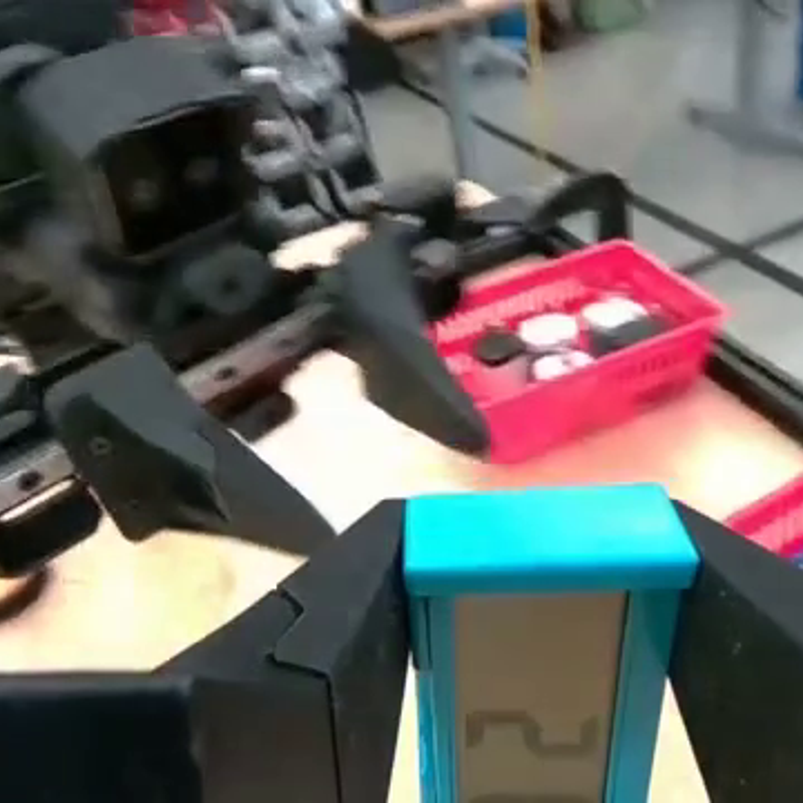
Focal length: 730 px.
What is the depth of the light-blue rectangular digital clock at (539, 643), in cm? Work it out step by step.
Real size ≈ 3.3 cm
Edges: (413, 643), (670, 643)
Apparent size = 670 − 413 = 257 px
Depth = focal length × real size ÷ apparent size = 730 × 3.3 ÷ 257 = 9.4 cm
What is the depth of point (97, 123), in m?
0.179
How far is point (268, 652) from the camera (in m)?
0.062
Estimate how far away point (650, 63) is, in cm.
350.0
